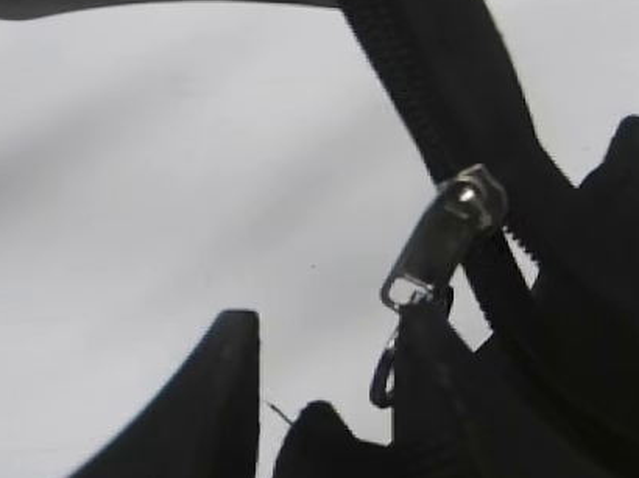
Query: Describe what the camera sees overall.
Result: A dark zippered item with a shiny metal zipper pull lies over a plain, pale surface. Dark gripper fingers reach in from the bottom edge, close to the pull. The picture is somewhat blurry, with soft shadows on the pale surface.
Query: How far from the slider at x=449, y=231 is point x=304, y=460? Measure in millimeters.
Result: 50 millimetres.
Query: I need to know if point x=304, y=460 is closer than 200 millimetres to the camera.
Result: Yes.
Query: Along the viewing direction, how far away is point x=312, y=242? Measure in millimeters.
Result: 360 millimetres.
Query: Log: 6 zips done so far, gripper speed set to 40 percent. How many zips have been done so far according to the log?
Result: 6 zips
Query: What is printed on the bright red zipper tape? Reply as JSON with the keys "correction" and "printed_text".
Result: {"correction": "The zipper tape is black, not red.", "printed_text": null}
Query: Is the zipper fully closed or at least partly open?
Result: The zipper is at least partly open.
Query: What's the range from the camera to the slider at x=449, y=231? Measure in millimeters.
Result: 114 millimetres.
